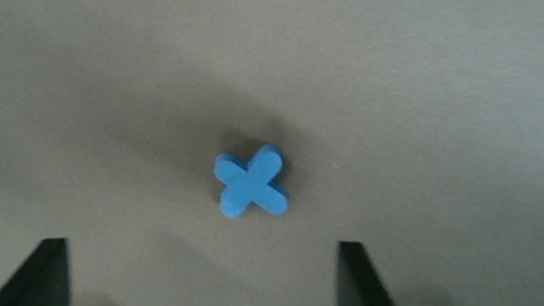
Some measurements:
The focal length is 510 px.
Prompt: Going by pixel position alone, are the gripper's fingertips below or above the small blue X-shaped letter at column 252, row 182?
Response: below

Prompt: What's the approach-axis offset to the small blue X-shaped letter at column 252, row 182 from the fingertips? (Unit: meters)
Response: roughly 0.019 meters

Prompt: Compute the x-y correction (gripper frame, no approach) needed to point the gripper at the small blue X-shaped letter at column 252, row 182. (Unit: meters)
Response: 0.017 meters right, then 0.025 meters up

